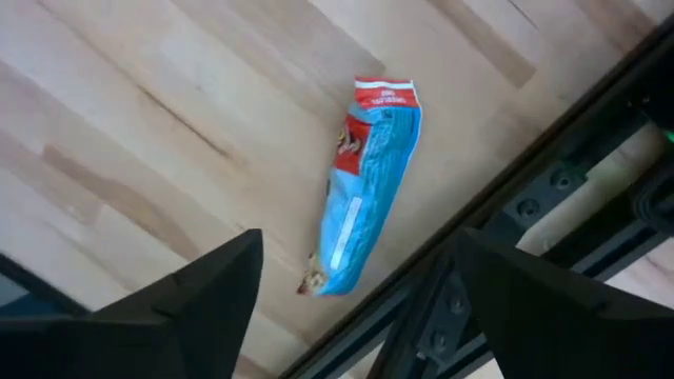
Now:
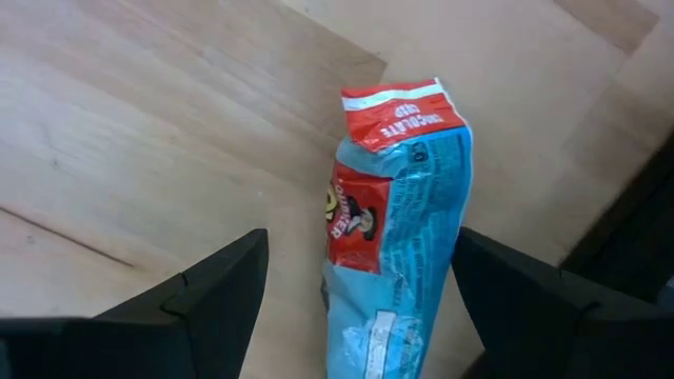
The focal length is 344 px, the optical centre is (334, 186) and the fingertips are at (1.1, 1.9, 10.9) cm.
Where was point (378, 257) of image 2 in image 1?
[358, 165]
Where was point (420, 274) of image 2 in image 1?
[379, 180]
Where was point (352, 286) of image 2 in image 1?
[342, 180]
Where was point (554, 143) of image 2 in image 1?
[472, 129]
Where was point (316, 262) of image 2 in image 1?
[326, 172]
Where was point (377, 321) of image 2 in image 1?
[352, 202]
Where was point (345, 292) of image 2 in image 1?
[339, 183]
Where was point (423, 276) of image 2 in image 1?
[381, 181]
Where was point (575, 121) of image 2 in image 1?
[486, 119]
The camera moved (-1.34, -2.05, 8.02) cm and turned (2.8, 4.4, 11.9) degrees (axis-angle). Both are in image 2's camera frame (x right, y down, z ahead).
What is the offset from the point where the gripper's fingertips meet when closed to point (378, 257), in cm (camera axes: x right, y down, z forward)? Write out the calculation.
Match in image 1: (358, 165)
Lens distortion: small
With the camera's turn undone = (358, 165) rotated by (-2.8, -4.4, -11.9) degrees = (329, 180)
Shift in y = 180 - 257 = -77 px
Pixels from centre = 180 - 186 = -6 px
Depth = (focal length * move down - pixels from centre * move ahead) / shift = (344 * (-2.05) - (-6) * 8.02) / (-77) = (-705.2 - (-48.12)) / (-77) = -657.08 / (-77) = 8.5 cm
Right of the camera = (x - centre x) * depth / focal length = (378 - 334) * 8.5 / 344 = 1.1 cm
Down from the camera = (y - centre y) * depth / focal length = (257 - 186) * 8.5 / 344 = 1.8 cm
Offset = (right, down, depth) - fingertips = (1.1, 1.8, 8.5) - (1.1, 1.9, 10.9) = (0.0, -0.1, -2.4) cm
If I closed now, would that point be between the fingertips? yes
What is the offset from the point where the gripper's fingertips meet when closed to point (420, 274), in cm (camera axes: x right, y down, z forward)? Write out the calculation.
Match in image 1: (379, 180)
Lens distortion: small
With the camera's turn undone = (379, 180) rotated by (-2.8, -4.4, -11.9) degrees = (352, 190)
Shift in y = 190 - 274 = -84 px
Pixels from centre = 190 - 186 = 4 px
Depth = (focal length * move down - pixels from centre * move ahead) / shift = (344 * (-2.05) - 4 * 8.02) / (-84) = (-705.2 - 32.08) / (-84) = -737.28 / (-84) = 8.8 cm
Right of the camera = (x - centre x) * depth / focal length = (420 - 334) * 8.8 / 344 = 2.2 cm
Down from the camera = (y - centre y) * depth / focal length = (274 - 186) * 8.8 / 344 = 2.3 cm
Offset = (right, down, depth) - fingertips = (2.2, 2.3, 8.8) - (1.1, 1.9, 10.9) = (1.1, 0.4, -2.1) cm
If I closed now, would that point be between the fingertips? yes
